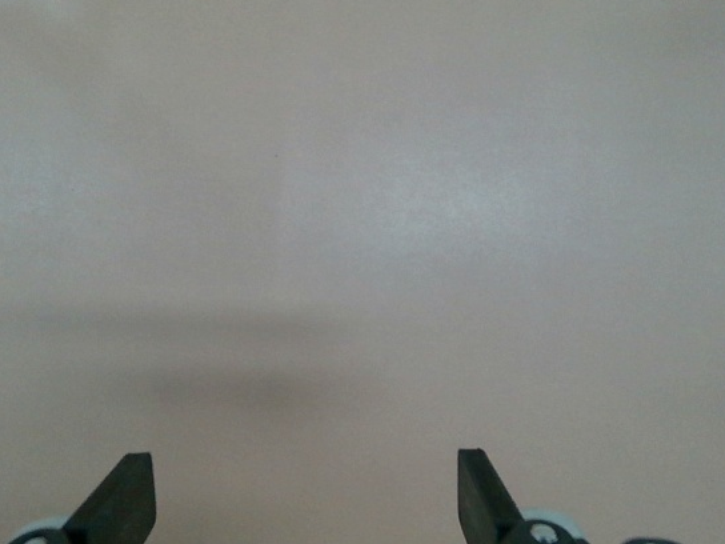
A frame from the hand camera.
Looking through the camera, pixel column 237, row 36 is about 59cm away.
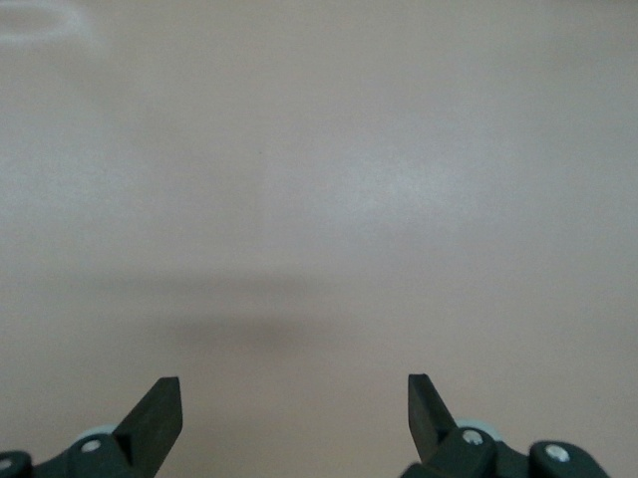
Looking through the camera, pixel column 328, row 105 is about 60cm away.
